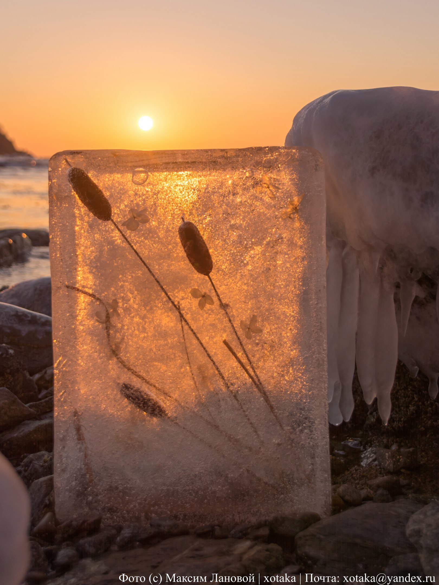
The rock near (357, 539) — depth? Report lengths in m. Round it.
Maybe 0.61 meters.

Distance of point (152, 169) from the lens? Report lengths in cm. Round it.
It's about 66 centimeters away.

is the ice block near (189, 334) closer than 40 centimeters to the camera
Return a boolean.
false

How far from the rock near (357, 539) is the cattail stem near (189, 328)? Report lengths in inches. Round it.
Approximately 8 inches.

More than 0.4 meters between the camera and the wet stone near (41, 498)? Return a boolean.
true

